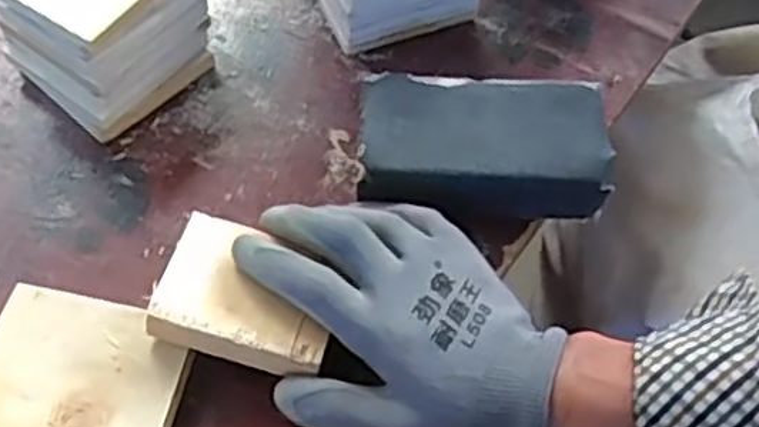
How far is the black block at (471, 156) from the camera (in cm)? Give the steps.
Opposite edges: (360, 144), (614, 155)
Real size ≈ 14.6 cm
Apparent size = √((614 − 360)² + (155 − 144)²) = 254 px
Focal length ≈ 900 px
Depth = focal length × real size / apparent size = 900 × 14.6 / 254 = 51.7 cm
